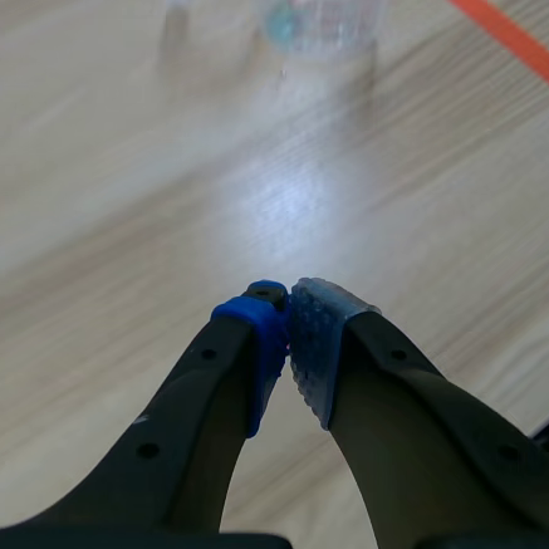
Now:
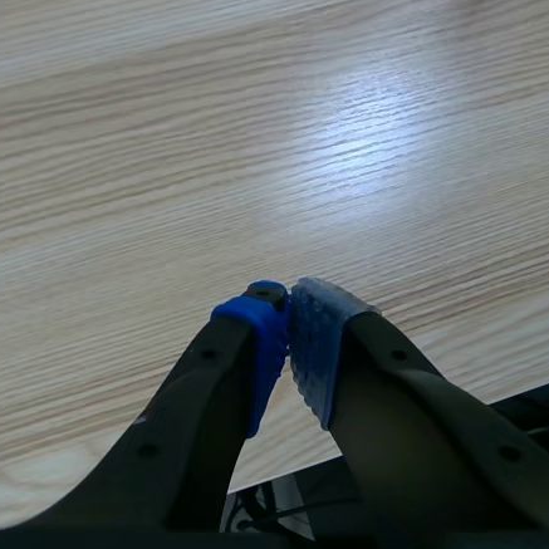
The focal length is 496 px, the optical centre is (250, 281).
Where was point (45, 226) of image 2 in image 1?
[41, 419]
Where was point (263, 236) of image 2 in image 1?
hidden
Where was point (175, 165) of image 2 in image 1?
[149, 323]
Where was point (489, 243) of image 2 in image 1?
[447, 313]
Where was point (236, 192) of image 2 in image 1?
hidden
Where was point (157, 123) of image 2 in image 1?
[121, 288]
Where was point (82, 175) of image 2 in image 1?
[63, 358]
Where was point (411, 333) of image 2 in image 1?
hidden
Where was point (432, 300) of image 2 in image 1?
hidden
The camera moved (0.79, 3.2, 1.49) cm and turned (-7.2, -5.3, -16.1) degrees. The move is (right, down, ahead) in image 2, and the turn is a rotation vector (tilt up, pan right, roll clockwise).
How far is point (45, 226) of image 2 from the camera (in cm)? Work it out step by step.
In image 1: (41, 419)
Lens distortion: small
With the camera's turn undone = (41, 419) rotated by (7.2, 5.3, 16.1) degrees = (76, 298)
Parallax in y = 298 - 226 = 72 px
Pixels from centre = 298 - 281 = 17 px
Depth = (focal length × move down - pixels from centre × move ahead) / parallax = (496 × 3.2 - 17 × 1.49) / 72 = (1587.2 - 25.33) / 72 = 1561.87 / 72 = 21.7 cm
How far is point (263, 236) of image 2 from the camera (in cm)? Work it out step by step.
In image 1: hidden, so can't triangulate
Depth ≈ 21.4 cm
